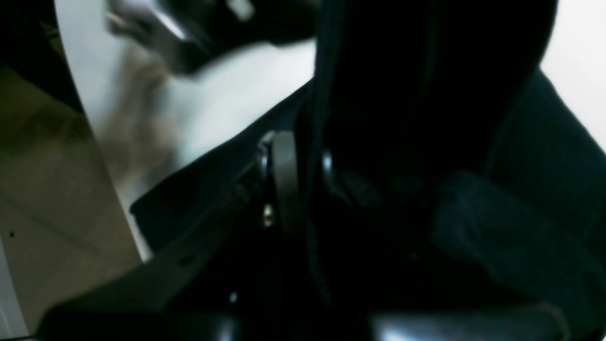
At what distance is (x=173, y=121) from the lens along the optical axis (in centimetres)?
19.5

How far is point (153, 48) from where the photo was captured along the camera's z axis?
0.207 m

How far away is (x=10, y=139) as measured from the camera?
1.117m

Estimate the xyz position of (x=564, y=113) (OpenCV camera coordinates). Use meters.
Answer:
(0.179, -0.039, 0.175)

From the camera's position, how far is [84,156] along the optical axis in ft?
3.509

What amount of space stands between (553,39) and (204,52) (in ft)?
0.859

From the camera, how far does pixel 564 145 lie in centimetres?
17.2

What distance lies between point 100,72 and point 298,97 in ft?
0.535

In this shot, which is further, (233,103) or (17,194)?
(17,194)

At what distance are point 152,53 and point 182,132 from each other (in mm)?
73

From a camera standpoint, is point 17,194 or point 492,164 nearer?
point 492,164

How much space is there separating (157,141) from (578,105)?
0.993 feet

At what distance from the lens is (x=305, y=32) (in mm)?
200

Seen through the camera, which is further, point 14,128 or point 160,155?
point 14,128

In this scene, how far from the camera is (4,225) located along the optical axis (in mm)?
1048

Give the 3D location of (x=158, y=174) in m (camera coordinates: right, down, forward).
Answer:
(-0.106, 0.003, 0.188)

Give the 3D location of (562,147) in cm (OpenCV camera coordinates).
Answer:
(17.3, -1.6, 17.2)

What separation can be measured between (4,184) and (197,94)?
4.892 ft

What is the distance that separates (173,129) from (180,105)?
0.064ft

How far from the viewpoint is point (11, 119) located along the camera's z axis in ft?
3.721

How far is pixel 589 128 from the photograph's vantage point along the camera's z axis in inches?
6.85
